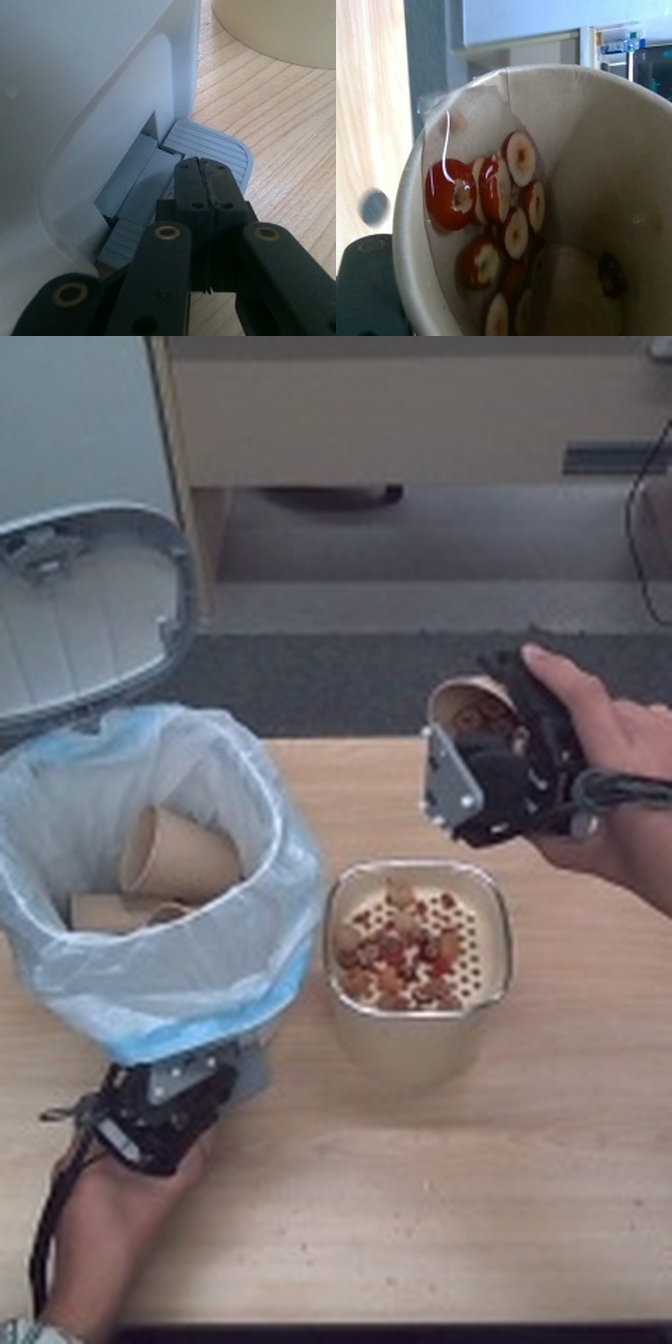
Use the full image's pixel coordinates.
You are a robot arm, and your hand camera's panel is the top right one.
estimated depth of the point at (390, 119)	0.45 meters
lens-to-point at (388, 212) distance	0.45 meters
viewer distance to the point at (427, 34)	1.42 meters
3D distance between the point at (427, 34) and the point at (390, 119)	1.13 meters
